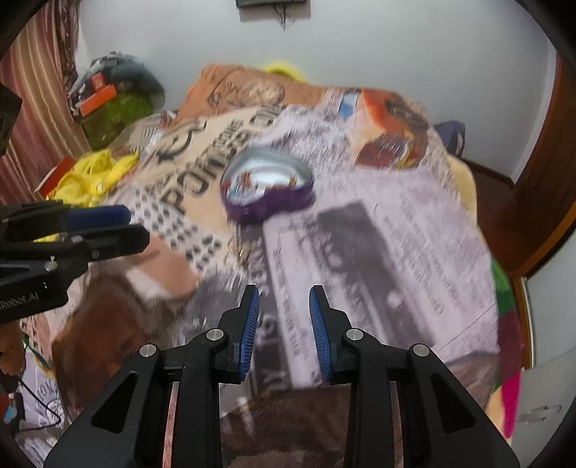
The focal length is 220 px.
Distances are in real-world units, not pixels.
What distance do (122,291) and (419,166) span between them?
1.378 ft

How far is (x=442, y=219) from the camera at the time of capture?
0.215 m

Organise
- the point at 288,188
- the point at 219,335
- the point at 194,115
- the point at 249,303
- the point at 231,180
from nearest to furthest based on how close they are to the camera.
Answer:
the point at 219,335, the point at 249,303, the point at 288,188, the point at 231,180, the point at 194,115

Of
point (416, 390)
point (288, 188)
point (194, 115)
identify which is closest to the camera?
point (416, 390)

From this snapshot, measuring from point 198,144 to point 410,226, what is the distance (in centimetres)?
32.0

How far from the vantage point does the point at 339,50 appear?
0.922 meters

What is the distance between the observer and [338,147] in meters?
0.308

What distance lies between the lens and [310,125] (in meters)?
0.325

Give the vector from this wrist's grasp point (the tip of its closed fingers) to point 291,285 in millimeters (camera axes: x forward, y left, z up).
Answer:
(50, -7, -2)

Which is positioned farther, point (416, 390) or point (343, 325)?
point (343, 325)

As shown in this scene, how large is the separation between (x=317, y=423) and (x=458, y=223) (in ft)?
0.869

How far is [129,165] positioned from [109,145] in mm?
712

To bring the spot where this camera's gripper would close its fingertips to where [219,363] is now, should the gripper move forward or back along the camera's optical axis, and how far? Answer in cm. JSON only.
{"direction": "back", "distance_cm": 6.2}

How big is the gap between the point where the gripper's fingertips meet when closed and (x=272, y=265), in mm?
66

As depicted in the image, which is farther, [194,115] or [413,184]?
[194,115]

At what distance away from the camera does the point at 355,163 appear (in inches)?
11.85

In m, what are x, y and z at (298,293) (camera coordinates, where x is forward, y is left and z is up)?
(0.173, -0.014, -0.044)

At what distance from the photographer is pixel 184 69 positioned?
112.3 cm

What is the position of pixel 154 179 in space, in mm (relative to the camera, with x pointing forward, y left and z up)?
(252, 166, 77)

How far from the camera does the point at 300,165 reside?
246 mm

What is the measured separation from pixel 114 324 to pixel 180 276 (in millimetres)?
75

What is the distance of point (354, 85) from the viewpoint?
108.4 cm

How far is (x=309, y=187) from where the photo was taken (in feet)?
0.747

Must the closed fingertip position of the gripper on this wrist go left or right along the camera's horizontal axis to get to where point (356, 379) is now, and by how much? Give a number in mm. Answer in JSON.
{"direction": "right", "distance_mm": 23}

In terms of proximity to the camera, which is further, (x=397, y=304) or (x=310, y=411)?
(x=397, y=304)

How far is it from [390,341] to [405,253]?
3.58 inches

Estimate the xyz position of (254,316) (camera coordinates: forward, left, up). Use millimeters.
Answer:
(100, 13, -37)
